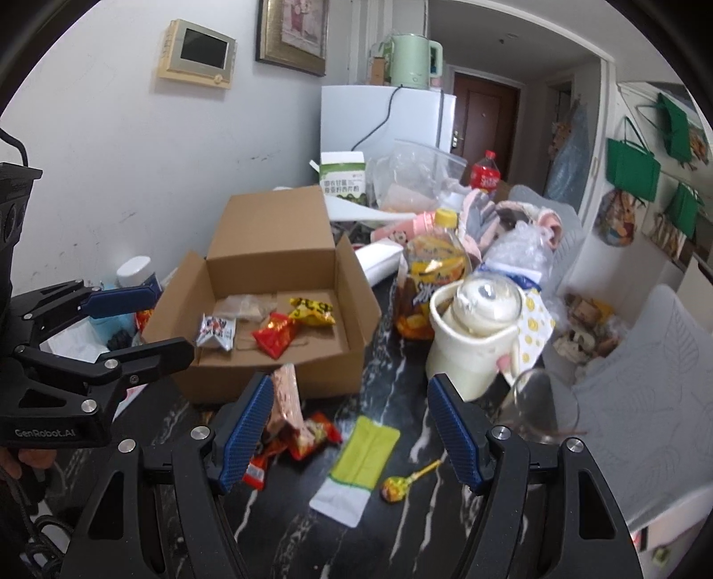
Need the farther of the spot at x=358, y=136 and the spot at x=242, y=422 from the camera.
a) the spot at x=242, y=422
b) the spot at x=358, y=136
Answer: b
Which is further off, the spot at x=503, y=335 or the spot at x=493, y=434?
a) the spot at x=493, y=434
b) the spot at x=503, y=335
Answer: b
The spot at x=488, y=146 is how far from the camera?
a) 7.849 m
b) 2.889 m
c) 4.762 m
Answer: b
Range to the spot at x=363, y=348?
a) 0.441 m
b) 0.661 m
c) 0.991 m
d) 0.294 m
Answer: d
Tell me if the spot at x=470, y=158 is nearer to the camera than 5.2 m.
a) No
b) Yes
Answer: b
